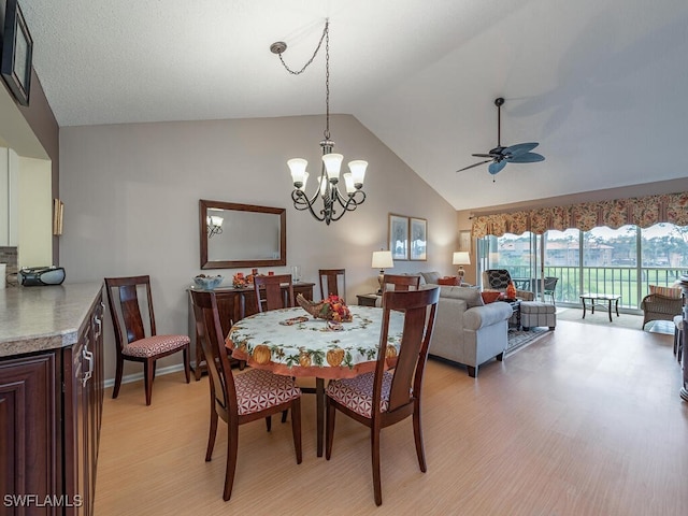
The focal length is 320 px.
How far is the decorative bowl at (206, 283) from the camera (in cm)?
333.2
